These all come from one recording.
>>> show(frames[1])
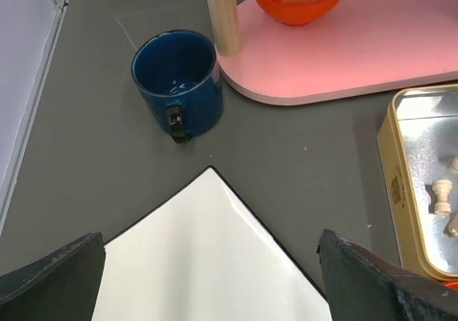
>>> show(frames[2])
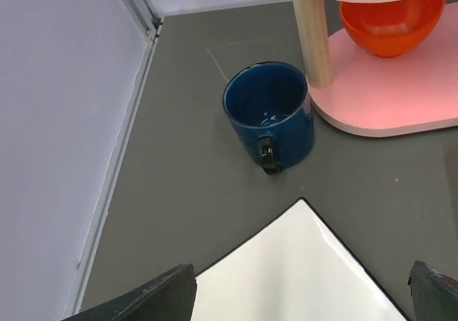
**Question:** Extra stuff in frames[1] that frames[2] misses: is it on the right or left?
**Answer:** Right

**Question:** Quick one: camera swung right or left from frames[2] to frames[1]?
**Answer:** Right

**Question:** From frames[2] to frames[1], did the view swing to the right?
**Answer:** Yes

